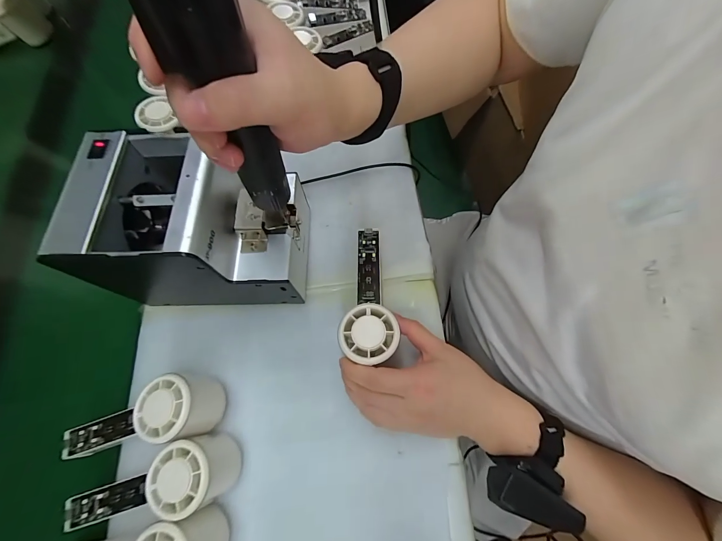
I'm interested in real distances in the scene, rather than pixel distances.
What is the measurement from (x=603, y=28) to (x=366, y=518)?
0.426 meters

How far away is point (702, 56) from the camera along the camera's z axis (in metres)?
0.155

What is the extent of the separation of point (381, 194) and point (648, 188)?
26.8 cm

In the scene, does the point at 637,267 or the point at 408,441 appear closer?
the point at 637,267

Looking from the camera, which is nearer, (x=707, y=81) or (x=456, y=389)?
(x=707, y=81)

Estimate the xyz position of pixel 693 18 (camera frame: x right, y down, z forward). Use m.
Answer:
(0.164, -0.125, 0.156)

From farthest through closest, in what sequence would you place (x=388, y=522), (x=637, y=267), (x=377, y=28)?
1. (x=388, y=522)
2. (x=377, y=28)
3. (x=637, y=267)

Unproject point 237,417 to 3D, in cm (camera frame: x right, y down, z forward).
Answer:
(-13.0, 15.5, 33.0)

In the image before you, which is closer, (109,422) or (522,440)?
(522,440)

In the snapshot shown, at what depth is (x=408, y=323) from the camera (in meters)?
0.313

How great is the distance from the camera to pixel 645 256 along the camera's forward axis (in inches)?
7.64

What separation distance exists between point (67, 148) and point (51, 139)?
0.139 ft

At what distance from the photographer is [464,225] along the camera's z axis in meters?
0.554

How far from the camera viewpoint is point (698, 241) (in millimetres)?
168

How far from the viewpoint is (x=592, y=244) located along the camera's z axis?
0.222 m

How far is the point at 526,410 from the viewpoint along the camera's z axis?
0.287 m

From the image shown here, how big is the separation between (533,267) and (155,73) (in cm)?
29.1

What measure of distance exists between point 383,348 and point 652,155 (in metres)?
0.225

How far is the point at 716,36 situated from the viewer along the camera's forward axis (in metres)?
0.150

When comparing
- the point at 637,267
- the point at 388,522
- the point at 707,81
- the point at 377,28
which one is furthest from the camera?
the point at 388,522

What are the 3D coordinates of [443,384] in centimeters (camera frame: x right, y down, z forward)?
(6.9, 9.6, 26.4)

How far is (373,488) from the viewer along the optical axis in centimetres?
30.3

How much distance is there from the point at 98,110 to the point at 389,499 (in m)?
1.327
